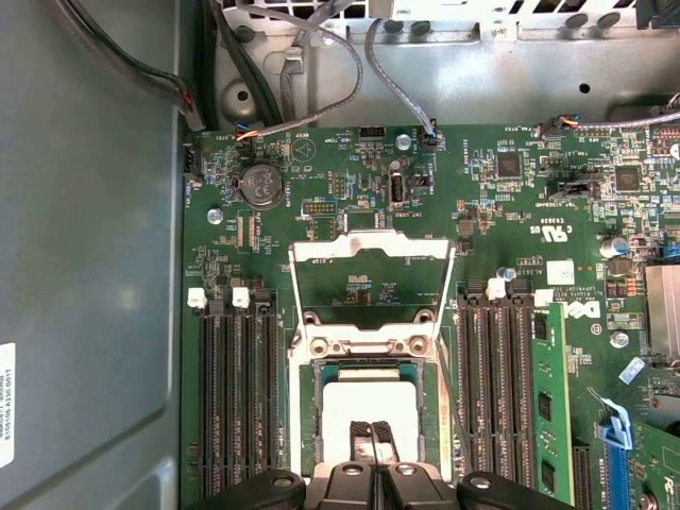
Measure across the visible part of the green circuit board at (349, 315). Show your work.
Physical size: about 22.5 cm
Edges: (181, 315), (646, 317)
Apparent size = sqrt((646 - 181)^2 + (317 - 315)^2) = 465 px
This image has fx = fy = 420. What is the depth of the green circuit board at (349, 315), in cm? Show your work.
Depth = focal length * physical size / apparent size = 420 * 22.5 / 465 = 20.3 cm
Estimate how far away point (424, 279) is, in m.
0.204
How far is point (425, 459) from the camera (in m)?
0.196
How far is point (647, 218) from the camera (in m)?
0.204
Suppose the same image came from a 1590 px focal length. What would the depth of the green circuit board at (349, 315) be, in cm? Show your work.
Depth = focal length * physical size / apparent size = 1590 * 22.5 / 465 = 76.9 cm
